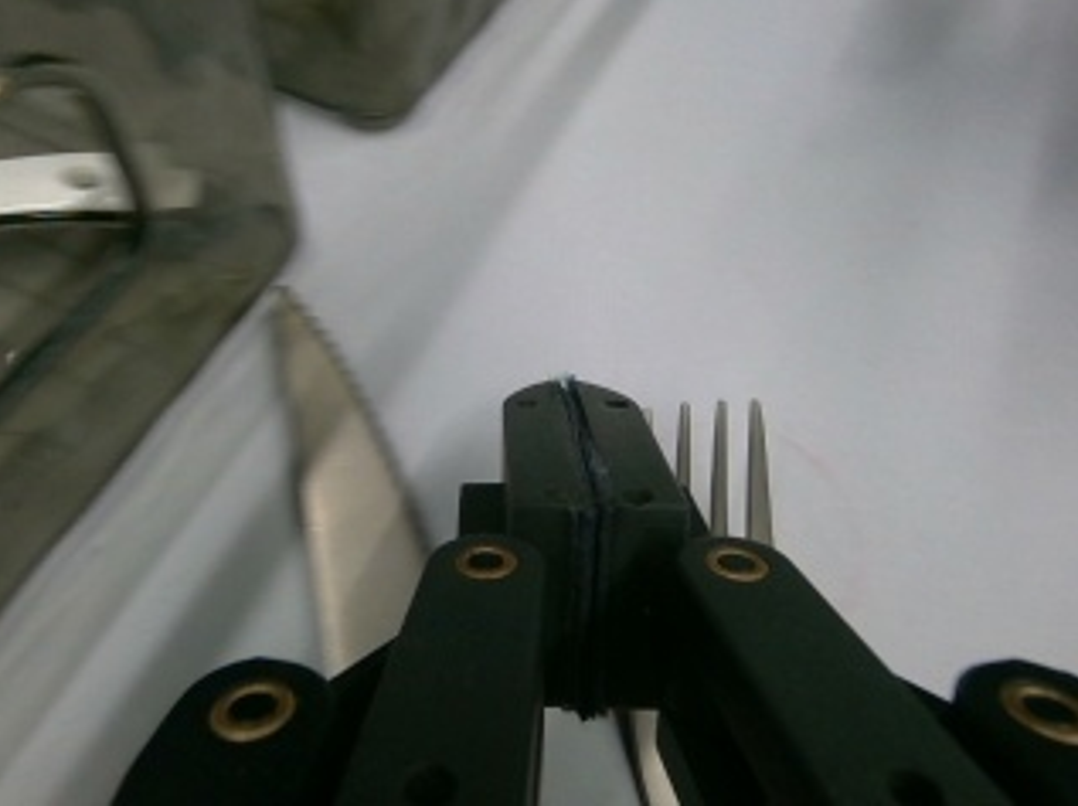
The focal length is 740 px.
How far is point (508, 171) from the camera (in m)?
0.16
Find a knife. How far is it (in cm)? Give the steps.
Pixel: (348, 501)
Opposite edges: (301, 482), (395, 467)
Size in the image = sqrt((395 - 301)^2 + (482 - 467)^2) = 95 px
Actual size: about 1.5 cm
Distance = focal length * actual size / size in the image = 740 * 1.5 / 95 = 11.7 cm
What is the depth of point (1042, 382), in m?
0.14
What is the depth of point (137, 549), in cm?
11.4
